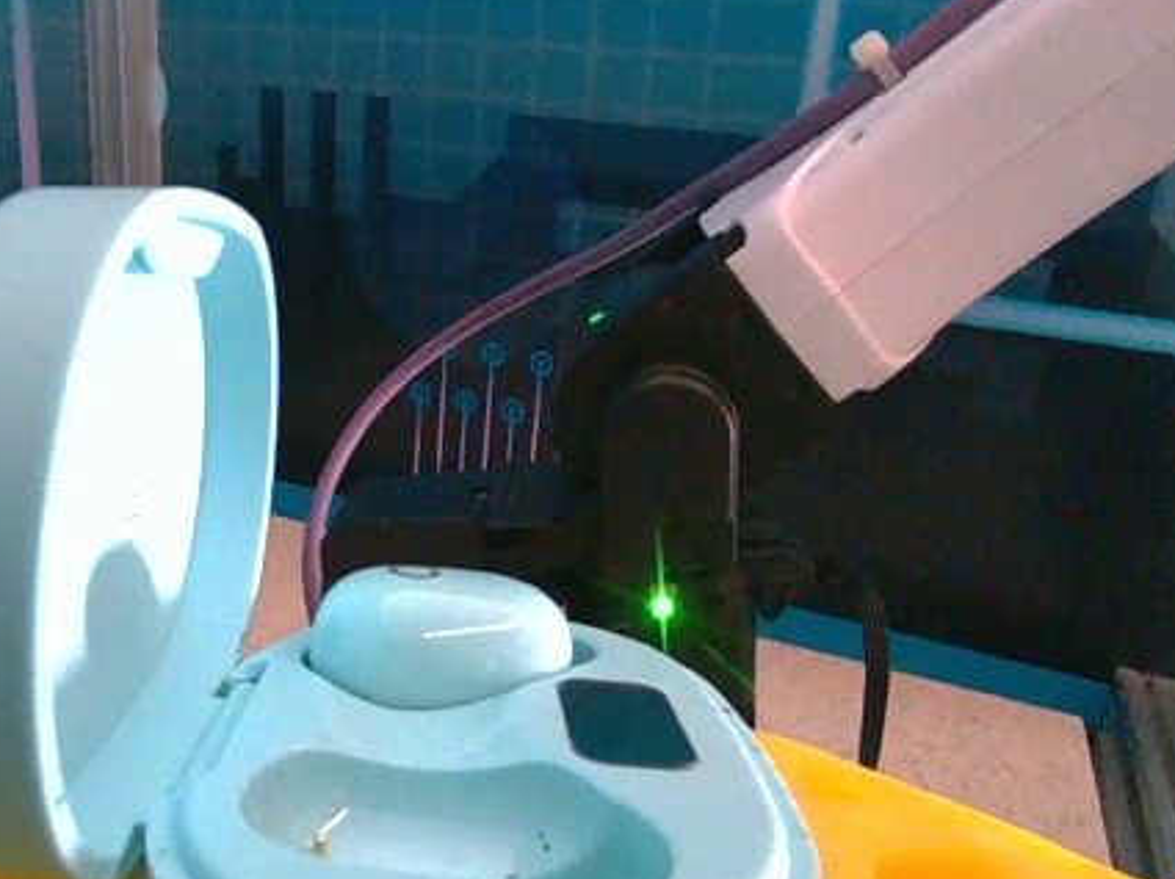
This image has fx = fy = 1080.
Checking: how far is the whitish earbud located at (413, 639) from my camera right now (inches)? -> It's roughly 3.1 inches from the lens.
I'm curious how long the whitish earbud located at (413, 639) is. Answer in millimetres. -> around 20 millimetres
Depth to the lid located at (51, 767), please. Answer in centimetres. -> 5.2 centimetres or so.
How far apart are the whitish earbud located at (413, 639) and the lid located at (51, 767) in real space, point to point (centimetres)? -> Estimated: 3.2 centimetres.
